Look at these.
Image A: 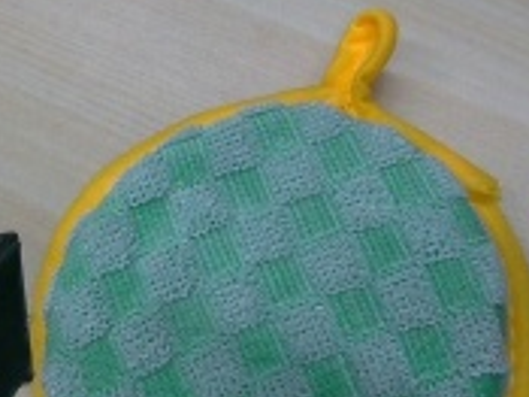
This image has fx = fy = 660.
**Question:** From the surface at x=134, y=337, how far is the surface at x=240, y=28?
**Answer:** around 4.0 inches

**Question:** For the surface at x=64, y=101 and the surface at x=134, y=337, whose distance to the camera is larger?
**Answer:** the surface at x=64, y=101

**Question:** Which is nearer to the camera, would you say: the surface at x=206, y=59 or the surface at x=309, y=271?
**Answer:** the surface at x=309, y=271

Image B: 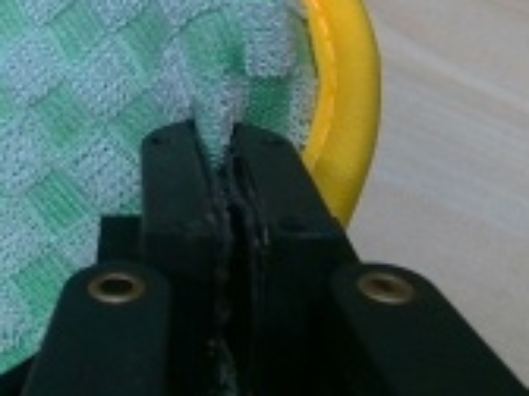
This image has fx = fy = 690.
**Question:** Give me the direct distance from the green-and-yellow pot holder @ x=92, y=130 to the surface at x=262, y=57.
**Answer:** around 1.1 inches

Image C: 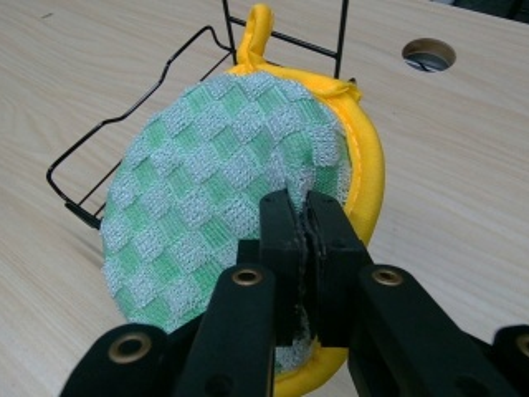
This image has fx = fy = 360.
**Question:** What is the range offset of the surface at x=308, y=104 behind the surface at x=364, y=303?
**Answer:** around 1.7 inches

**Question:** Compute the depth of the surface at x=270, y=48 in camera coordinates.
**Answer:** around 14.6 inches

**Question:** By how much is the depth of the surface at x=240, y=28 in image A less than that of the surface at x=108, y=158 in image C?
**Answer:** 4.8 inches

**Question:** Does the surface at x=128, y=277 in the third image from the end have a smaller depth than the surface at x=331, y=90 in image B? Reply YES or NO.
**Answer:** NO

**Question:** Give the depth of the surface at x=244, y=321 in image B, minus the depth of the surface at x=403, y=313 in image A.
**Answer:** -2.1 inches

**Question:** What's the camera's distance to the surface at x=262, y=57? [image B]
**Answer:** around 4.1 inches

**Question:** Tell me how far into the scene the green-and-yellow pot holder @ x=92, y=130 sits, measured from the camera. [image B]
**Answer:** around 4.1 inches

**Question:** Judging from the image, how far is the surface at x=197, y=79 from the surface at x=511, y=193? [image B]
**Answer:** around 5.6 inches

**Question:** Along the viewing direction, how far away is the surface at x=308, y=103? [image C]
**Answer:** around 4.4 inches

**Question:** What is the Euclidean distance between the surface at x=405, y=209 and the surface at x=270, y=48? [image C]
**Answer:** around 8.6 inches

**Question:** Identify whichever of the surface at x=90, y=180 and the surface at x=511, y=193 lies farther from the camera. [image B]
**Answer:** the surface at x=511, y=193

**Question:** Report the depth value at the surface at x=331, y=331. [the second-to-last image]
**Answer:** around 2.9 inches

